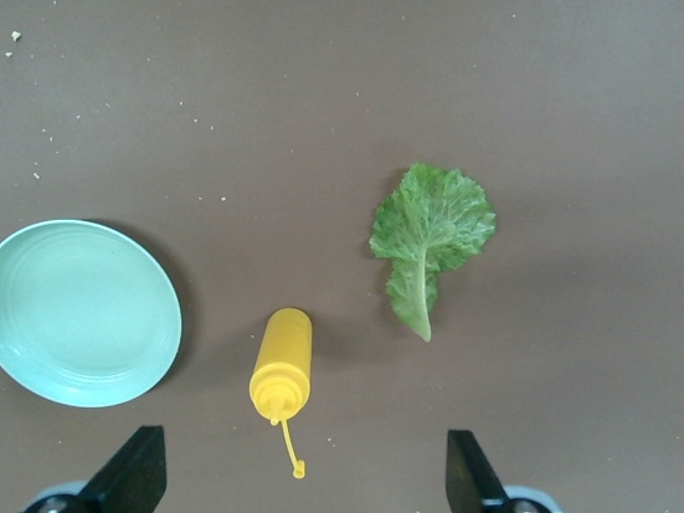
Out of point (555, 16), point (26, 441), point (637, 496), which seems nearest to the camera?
point (555, 16)

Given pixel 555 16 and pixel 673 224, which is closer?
pixel 555 16

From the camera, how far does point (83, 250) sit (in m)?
0.47

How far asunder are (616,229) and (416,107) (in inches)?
9.67

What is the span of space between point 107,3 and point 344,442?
1.646 ft

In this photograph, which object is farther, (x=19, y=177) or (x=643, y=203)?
(x=643, y=203)

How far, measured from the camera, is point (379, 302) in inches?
19.97

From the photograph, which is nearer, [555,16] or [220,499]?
[555,16]

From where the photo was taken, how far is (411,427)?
1.792ft

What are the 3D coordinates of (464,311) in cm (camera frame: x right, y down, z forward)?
(13.2, 5.9, 51.4)

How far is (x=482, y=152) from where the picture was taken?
18.63 inches

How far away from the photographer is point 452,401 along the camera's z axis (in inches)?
21.26

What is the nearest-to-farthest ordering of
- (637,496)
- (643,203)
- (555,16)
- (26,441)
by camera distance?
(555,16), (643,203), (26,441), (637,496)

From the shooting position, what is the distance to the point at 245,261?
0.49m

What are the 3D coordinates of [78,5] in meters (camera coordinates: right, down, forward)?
(-0.232, -0.222, 0.425)

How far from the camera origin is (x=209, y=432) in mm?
537

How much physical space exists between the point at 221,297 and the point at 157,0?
0.28 m

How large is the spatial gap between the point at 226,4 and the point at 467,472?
438 mm

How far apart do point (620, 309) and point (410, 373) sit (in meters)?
0.24

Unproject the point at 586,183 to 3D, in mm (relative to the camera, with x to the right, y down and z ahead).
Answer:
(247, -74, 484)

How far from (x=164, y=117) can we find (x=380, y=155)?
0.21 metres

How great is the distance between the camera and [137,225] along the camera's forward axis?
0.47 metres

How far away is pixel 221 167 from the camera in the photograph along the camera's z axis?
1.524 feet
